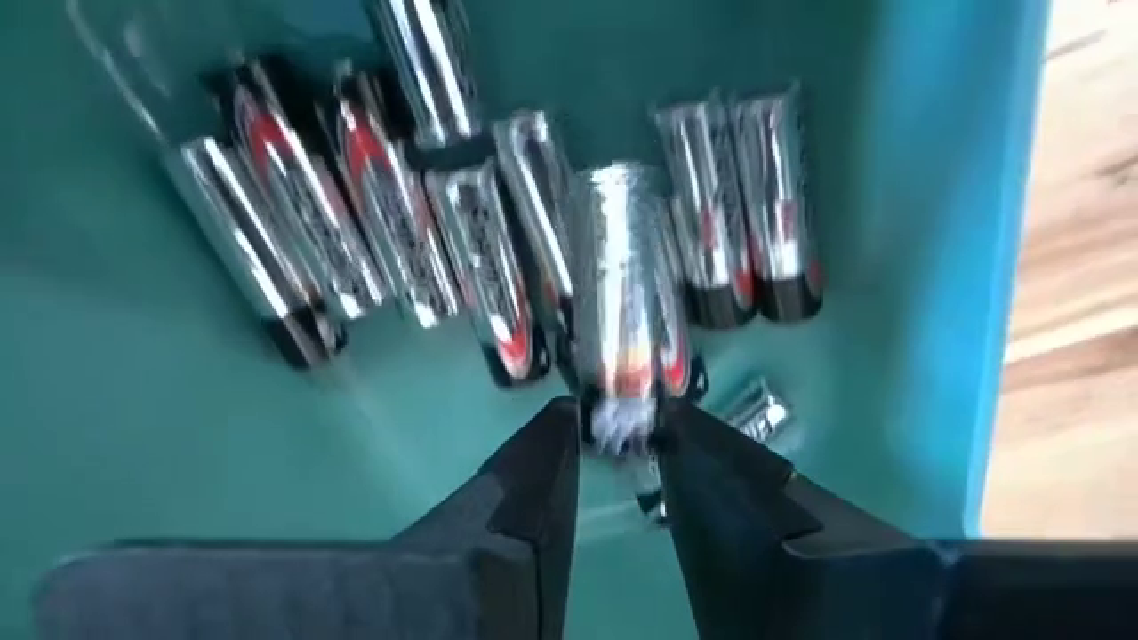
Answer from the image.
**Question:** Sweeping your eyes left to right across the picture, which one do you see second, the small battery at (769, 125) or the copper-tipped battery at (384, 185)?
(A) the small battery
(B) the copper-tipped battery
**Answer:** (A)

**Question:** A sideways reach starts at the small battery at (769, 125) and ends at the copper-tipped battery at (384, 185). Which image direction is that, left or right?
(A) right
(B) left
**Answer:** (B)

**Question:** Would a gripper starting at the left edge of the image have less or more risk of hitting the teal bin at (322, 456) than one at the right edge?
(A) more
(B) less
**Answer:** (A)

